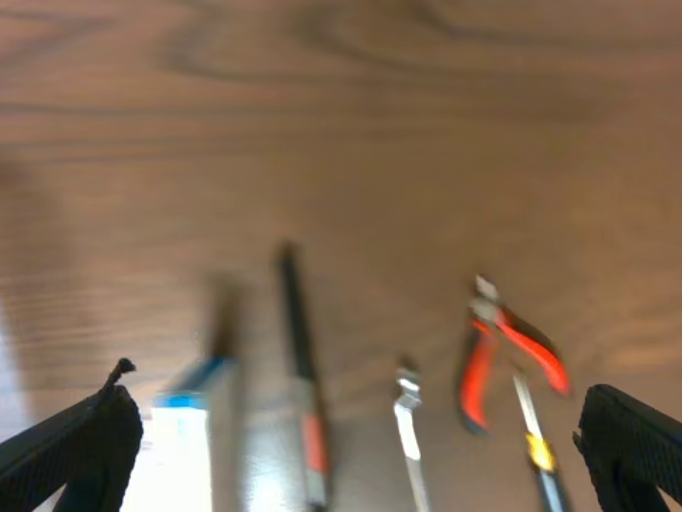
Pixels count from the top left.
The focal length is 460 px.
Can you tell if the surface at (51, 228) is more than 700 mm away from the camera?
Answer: nope
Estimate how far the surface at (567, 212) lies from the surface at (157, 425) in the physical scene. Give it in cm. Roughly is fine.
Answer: roughly 33 cm
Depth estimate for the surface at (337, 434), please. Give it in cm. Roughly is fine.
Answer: roughly 33 cm
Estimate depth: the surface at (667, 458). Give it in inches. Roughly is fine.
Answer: roughly 3 in
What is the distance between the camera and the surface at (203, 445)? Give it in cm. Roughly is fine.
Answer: roughly 25 cm
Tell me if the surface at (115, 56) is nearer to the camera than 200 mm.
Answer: nope
